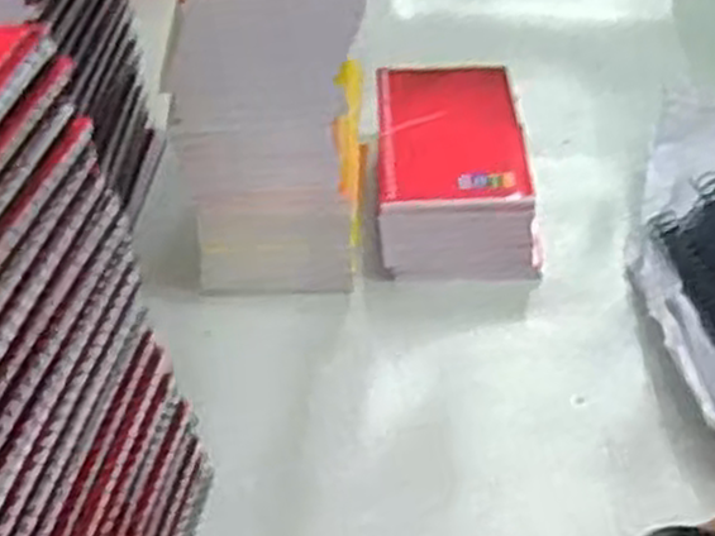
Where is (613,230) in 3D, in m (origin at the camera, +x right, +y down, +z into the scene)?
(0.141, -0.021, 0.557)

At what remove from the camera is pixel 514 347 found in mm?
516

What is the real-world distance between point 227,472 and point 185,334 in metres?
0.088

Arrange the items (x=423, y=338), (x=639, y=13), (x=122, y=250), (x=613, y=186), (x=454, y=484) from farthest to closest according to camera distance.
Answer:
(x=639, y=13) → (x=613, y=186) → (x=423, y=338) → (x=454, y=484) → (x=122, y=250)

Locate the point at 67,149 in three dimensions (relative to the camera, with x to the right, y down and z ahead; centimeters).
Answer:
(-9.5, -3.9, 32.9)

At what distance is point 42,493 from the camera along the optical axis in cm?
32.7

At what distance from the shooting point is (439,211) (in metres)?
0.530

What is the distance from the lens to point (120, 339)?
1.232 ft

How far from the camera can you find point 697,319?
1.584ft

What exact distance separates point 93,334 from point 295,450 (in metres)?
0.148

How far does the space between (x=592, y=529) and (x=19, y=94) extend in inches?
11.64

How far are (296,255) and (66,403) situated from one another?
0.213 metres

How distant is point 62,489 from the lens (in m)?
0.342

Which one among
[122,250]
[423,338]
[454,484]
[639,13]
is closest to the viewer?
[122,250]

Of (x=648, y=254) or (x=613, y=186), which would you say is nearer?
(x=648, y=254)

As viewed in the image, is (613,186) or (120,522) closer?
(120,522)

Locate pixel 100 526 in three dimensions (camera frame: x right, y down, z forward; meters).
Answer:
(-0.093, 0.093, 0.369)

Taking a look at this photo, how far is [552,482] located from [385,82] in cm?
26.2

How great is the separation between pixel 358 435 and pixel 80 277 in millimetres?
182

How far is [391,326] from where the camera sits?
52.9 cm

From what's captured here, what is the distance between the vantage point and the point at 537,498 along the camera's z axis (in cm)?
45.4

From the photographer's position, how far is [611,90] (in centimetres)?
67.8

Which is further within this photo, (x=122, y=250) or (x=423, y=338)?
(x=423, y=338)
